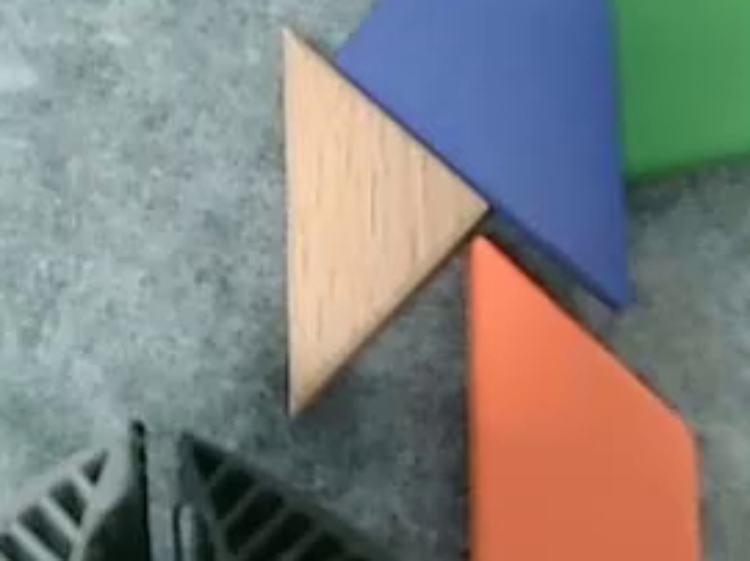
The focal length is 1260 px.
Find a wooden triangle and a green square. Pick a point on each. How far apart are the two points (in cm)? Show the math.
Wooden triangle: at (358, 208), depth ≈ 13.5 cm
Green square: at (729, 17), depth ≈ 14.3 cm
Gap across the image ≈ 4.8 cm
Depth gap = 14.3 − 13.5 = 0.8 cm
Distance = √(gap across the image² + depth gap²) = √(4.8² + 0.8²) = 4.9 cm
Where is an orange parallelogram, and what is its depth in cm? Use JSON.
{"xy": [585, 515], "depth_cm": 12.8}
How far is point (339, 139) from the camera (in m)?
0.137
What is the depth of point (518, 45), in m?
0.136
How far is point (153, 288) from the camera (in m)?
0.144
